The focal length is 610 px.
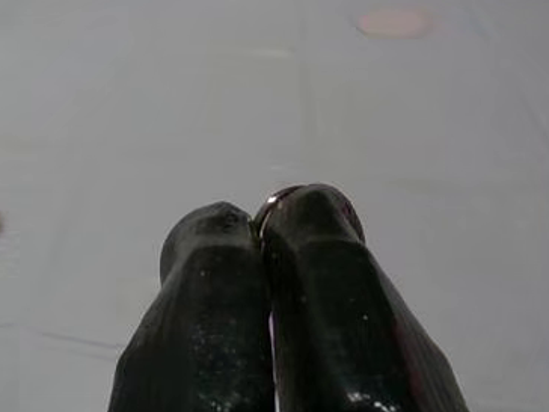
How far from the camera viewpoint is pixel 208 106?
331mm

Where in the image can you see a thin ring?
(269, 199)

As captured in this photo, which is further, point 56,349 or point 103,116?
point 103,116

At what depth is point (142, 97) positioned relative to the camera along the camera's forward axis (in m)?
0.338

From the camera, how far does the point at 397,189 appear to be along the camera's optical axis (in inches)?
11.01

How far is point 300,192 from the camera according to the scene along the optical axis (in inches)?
4.14

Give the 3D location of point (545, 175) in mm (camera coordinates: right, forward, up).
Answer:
(120, 289, 14)

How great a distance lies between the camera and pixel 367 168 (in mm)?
291

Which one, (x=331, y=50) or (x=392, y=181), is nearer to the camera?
(x=392, y=181)

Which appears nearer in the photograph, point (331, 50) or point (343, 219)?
point (343, 219)

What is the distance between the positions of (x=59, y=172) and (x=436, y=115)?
192 millimetres

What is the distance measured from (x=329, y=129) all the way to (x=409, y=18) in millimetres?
143

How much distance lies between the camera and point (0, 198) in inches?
10.61

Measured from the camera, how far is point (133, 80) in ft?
1.151

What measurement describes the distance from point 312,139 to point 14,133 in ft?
0.506

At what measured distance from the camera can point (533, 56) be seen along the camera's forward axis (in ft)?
1.231

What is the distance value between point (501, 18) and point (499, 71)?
7.5 cm

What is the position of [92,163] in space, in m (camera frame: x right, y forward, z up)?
(-0.089, 0.290, 0.020)
